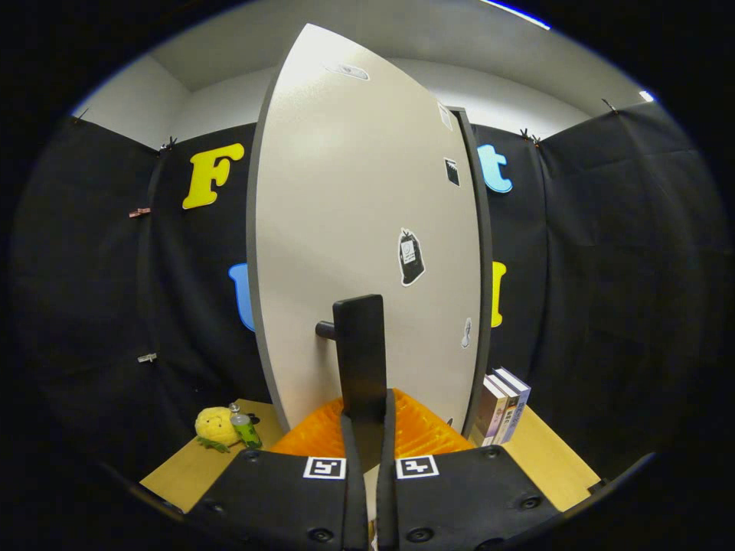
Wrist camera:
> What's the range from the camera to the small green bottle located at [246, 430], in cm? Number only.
51.6
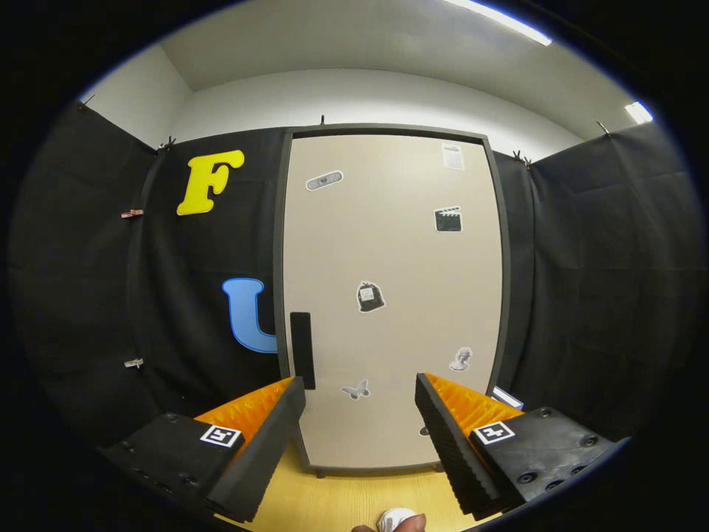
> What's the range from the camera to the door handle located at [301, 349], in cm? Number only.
36.8
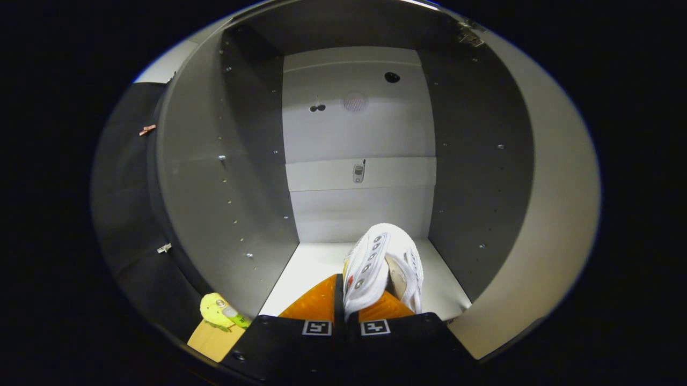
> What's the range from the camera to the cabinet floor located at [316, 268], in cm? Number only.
32.5
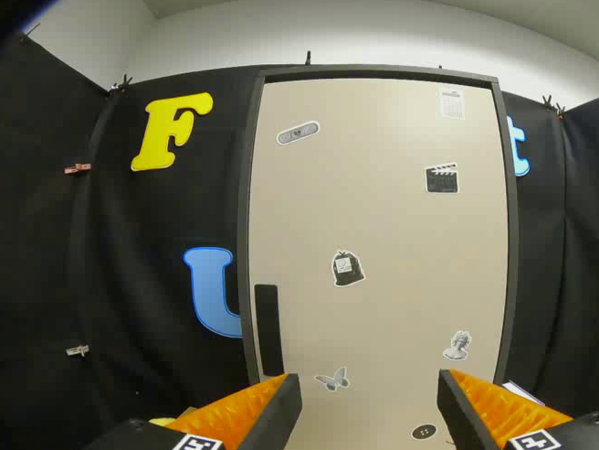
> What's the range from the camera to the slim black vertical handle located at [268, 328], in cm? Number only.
40.5
